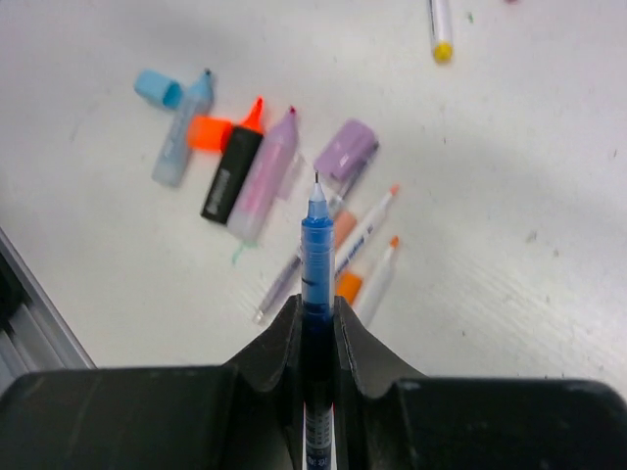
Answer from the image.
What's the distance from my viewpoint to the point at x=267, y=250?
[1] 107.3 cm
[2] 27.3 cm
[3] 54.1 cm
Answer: 2
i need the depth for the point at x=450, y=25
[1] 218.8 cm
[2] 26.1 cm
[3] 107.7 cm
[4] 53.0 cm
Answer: 2
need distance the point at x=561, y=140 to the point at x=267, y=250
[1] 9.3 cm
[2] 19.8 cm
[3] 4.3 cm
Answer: 2
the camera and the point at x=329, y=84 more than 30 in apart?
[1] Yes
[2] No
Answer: 2
